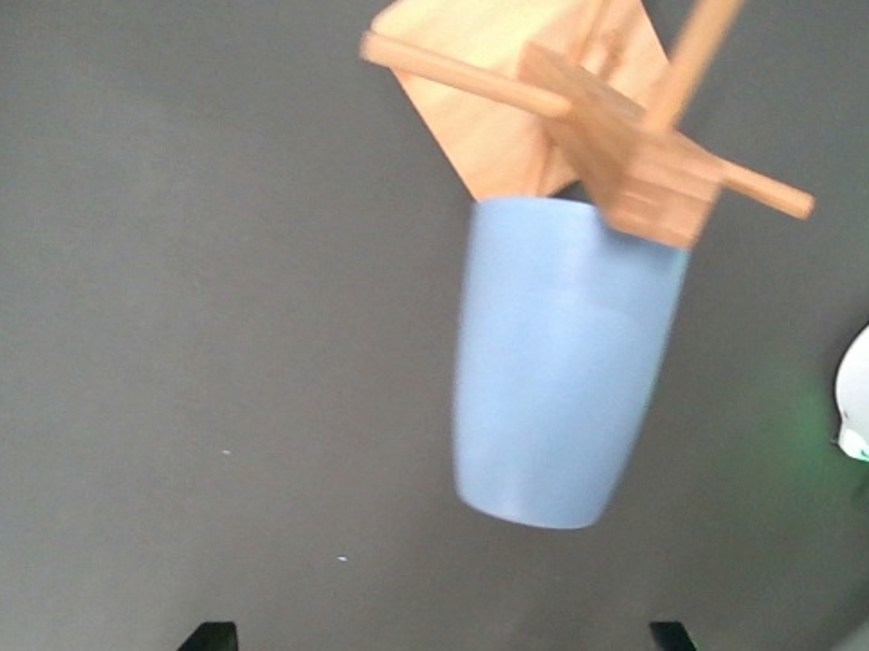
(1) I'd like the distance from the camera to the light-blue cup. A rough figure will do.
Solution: 22 centimeters.
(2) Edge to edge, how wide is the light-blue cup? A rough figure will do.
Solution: 7 centimeters.
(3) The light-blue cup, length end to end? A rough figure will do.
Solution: 11 centimeters.
